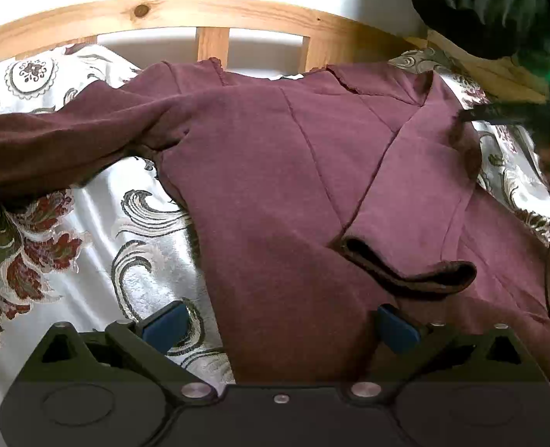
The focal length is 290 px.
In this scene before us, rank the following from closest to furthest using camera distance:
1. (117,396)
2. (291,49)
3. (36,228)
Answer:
(117,396) < (36,228) < (291,49)

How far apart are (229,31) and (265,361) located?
1.391 ft

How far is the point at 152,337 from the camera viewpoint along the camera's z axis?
99 millimetres

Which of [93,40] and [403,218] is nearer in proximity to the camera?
[403,218]

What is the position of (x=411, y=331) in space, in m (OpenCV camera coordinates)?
(0.052, 0.041, 0.096)

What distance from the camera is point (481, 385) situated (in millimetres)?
49

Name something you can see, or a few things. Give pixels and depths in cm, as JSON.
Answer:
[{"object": "white satin bedspread", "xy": [85, 287], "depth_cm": 13.8}, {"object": "patterned bedspread", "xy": [85, 241], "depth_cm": 15.6}, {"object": "light wooden headboard", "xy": [209, 12], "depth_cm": 32.5}]

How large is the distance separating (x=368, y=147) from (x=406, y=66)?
312 millimetres

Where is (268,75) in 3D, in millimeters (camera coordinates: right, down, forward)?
(-13, -264, 470)

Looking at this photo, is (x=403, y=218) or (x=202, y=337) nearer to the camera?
(x=202, y=337)

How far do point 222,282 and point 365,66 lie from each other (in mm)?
452

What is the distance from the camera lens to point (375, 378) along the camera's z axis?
62 mm

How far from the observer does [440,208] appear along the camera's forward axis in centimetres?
22.2

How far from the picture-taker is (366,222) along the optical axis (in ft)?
0.592

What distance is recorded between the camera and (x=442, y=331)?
0.268 feet

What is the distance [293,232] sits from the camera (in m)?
0.166

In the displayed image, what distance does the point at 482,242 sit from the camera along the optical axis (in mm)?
208

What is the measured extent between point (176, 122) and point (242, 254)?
142 millimetres
